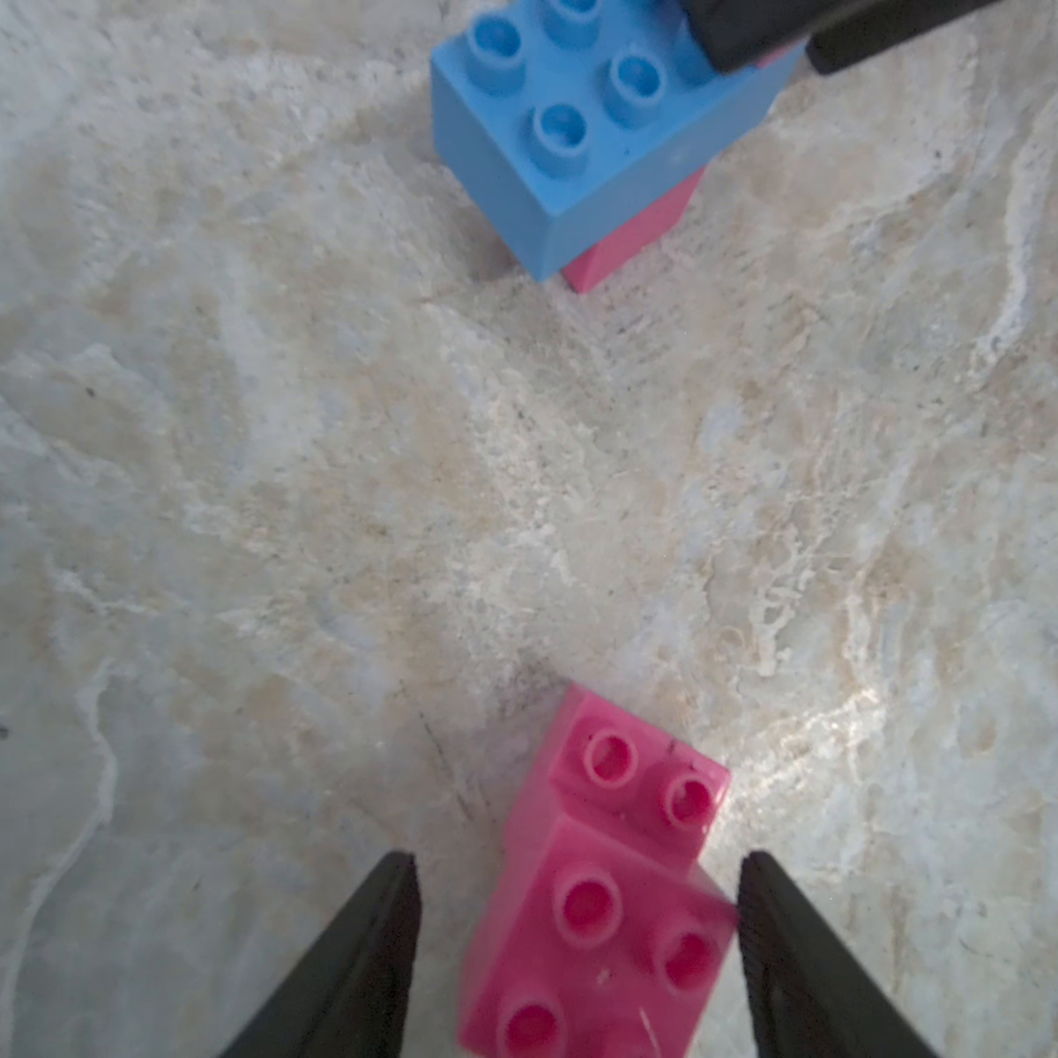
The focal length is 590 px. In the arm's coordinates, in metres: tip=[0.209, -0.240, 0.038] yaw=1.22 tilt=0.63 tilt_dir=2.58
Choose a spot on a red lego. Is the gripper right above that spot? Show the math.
Red lego: pixel (607, 927)
Going straight down, the gripper lands at: (581, 873)
Error right in the picture ~ 0.002 m
Error up in the picture ~ -0.002 m
Picture right, in the arm's axes = (cos(yaw), sin(yaw)) = (cos(1.22), sin(1.22)) = (0.344, 0.939)
Picture up, in the arm's axes = (-sin(yaw), cos(yaw)) = (-0.939, 0.344)
Move = error right * picture right + error up * picture up = 0.002 * (0.344, 0.939) + (-0.002) * (-0.939, 0.344) = (0.003, 0.001) m
Target = tip + move = (0.209, -0.240) + (0.003, 0.001) = (0.212, -0.239) m
Length of the move = sqrt(0.003**2 + 0.001**2) = 0.003 m
Lined up (within 0.02 m)? 0.003 < 0.02, so yes
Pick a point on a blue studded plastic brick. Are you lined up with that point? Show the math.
Blue studded plastic brick: pixel (584, 104)
Going straight down, the gripper lands at: (581, 873)
Error right in the picture ~ -0.002 m
Error up in the picture ~ 0.115 m
Picture right, in the arm's axes = (cos(yaw), sin(yaw)) = (cos(1.22), sin(1.22)) = (0.344, 0.939)
Picture up, in the arm's axes = (-sin(yaw), cos(yaw)) = (-0.939, 0.344)
Move = error right * picture right + error up * picture up = -0.002 * (0.344, 0.939) + 0.115 * (-0.939, 0.344) = (-0.109, 0.038) m
Target = tip + move = (0.209, -0.240) + (-0.109, 0.038) = (0.100, -0.202) m
Length of the move = sqrt((-0.109)**2 + 0.038**2) = 0.115 m
Lined up (within 0.02 m)? 0.115 >= 0.02, so no
